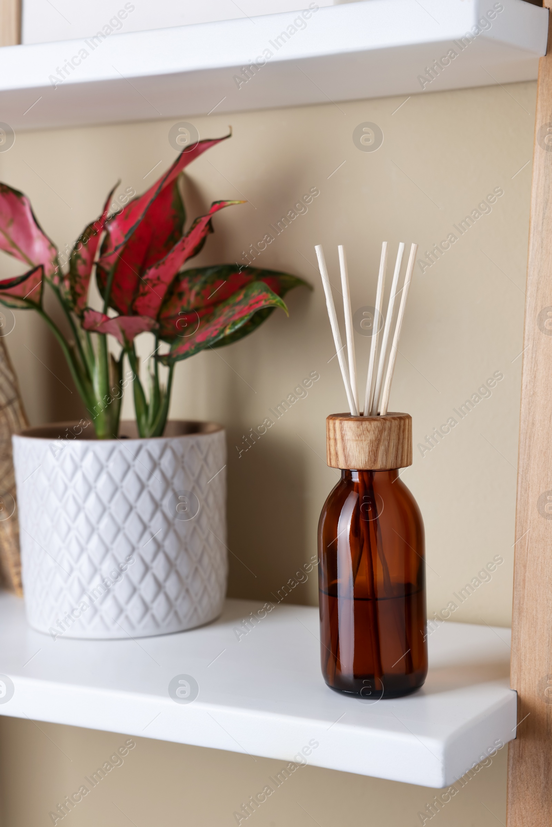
Can u tell how long the reed diffuser is
Roughly is fine. approx. 24 cm
Can u tell how long the wooden bottle cap is
Roughly is fine. approx. 4 cm
will need to grip the reed diffuser, how wide is it
Roughly is fine. approx. 5 cm
depth from camera for the wooden bottle cap
Roughly is fine. approx. 64 cm
the depth at the reed stick seen at (376, 332)? Roughly is fine. approx. 66 cm
How far does the camera sit from the white ceramic pot seen at (122, 529)? Roughly is fine. approx. 75 cm
